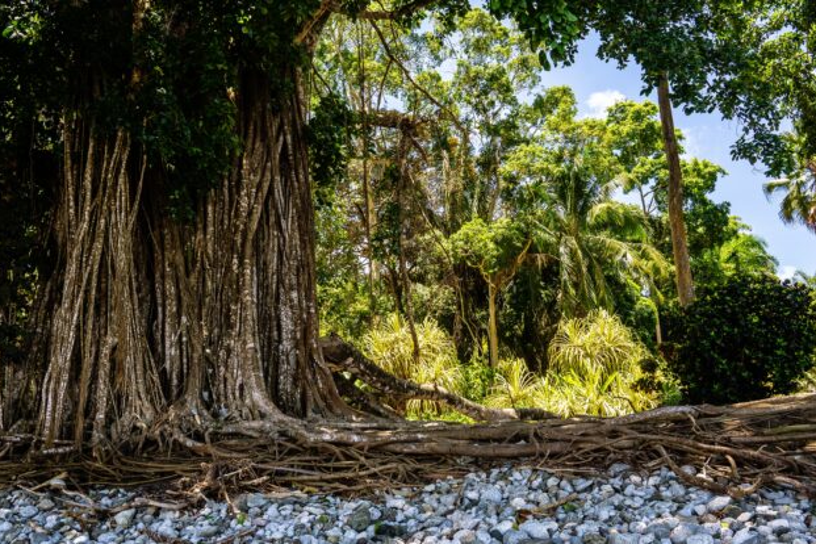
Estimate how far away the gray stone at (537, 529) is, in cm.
243.8
